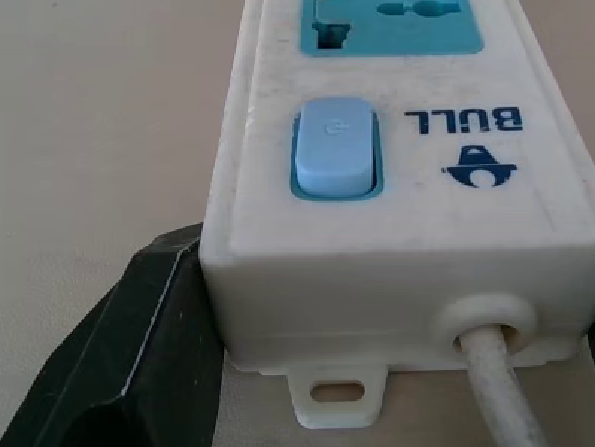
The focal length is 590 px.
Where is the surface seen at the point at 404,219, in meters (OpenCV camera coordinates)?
(0.014, -0.001, 0.078)

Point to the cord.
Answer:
(503, 385)

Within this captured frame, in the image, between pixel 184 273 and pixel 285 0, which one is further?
pixel 285 0

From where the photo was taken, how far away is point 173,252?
0.08 metres

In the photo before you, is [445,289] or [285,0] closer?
[445,289]

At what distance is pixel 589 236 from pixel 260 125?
0.159 feet

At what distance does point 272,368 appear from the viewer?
93mm

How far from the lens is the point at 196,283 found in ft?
0.25

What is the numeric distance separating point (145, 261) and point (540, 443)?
0.05 metres

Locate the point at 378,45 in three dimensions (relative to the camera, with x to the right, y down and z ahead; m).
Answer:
(0.014, -0.031, 0.101)

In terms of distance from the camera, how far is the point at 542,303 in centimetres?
8.0

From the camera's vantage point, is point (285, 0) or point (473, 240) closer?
point (473, 240)

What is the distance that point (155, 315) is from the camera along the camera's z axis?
68 millimetres

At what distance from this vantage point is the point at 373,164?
0.274 ft

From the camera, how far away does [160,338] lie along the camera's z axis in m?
0.07

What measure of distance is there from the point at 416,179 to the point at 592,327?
0.03 m

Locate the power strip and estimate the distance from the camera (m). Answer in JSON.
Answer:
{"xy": [391, 81], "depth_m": 0.094}

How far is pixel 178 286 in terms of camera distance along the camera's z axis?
0.236ft

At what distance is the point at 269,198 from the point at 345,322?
0.068 feet
